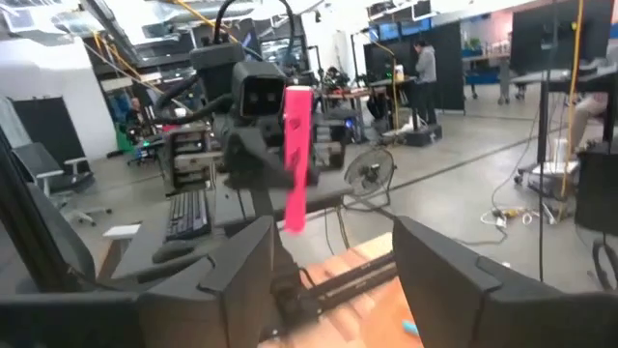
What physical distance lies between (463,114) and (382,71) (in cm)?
206.7

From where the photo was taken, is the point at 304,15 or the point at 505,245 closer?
the point at 505,245

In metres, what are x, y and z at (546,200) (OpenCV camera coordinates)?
(2.016, 0.209, 2.592)

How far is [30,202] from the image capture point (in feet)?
1.527

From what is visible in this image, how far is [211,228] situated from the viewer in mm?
1092

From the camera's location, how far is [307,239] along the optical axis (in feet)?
9.318

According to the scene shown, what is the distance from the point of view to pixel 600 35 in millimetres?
2116

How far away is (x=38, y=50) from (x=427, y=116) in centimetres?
589.5

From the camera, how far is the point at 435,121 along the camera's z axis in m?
5.229

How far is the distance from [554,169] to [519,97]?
12.970ft

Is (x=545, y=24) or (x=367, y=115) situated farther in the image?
(x=367, y=115)

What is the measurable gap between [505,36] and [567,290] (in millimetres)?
4957

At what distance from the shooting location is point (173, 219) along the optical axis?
1.184 m

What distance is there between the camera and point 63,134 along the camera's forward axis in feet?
14.820

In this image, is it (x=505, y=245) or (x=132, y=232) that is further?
(x=505, y=245)

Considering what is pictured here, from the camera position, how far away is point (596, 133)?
124.30 inches

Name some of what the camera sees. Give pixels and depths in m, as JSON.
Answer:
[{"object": "pink marker", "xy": [296, 159], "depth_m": 0.253}]

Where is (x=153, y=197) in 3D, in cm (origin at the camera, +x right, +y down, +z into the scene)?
(-208.3, 30.0, 422.9)
